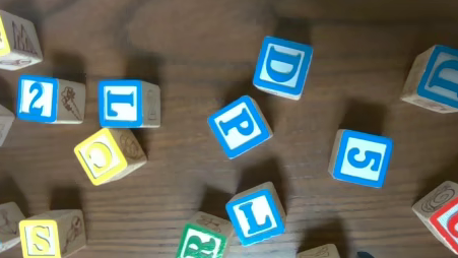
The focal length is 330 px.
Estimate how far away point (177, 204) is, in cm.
24.6
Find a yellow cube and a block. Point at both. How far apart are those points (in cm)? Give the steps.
Yellow cube: at (110, 154), depth ~ 21.6 cm
Block: at (2, 39), depth ~ 21.8 cm
Gap across the image ~ 10.7 cm
Depth gap = 21.8 - 21.6 = 0.2 cm
Distance = sqrt(gap across the image**2 + depth gap**2) = sqrt(10.7**2 + 0.2**2) = 10.7 cm
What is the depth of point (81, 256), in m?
0.262
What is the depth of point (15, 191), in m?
0.263
